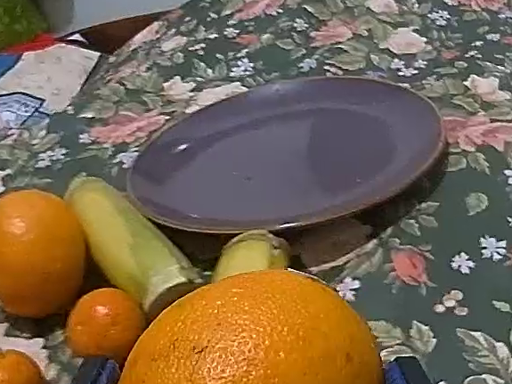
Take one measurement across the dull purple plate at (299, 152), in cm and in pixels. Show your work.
Physical size ≈ 19.1 cm
Opposite edges: (127, 184), (441, 125)
Size in pixels = √((441 − 127)² + (184 − 125)²) = 319 px
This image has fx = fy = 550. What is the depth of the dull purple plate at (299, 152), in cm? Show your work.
Distance from the camera = focal length × physical size ÷ size in pixels = 550 × 19.1 ÷ 319 = 32.9 cm
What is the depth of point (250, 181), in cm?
33.1
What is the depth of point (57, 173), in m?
0.383
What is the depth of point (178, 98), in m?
0.464
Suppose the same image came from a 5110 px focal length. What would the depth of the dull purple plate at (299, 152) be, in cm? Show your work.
Distance from the camera = focal length × physical size ÷ size in pixels = 5110 × 19.1 ÷ 319 = 306.0 cm
